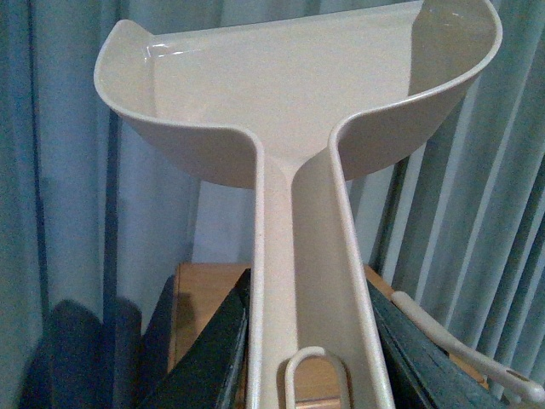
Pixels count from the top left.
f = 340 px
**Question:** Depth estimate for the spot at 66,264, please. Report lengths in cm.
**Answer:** 64.5

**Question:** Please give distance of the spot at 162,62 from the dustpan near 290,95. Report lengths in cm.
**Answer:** 10.3

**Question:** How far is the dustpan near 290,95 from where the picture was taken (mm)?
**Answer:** 225

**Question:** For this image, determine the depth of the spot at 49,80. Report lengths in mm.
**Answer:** 531

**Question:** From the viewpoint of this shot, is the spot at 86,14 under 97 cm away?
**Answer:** Yes

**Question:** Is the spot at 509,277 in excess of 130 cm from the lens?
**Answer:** No

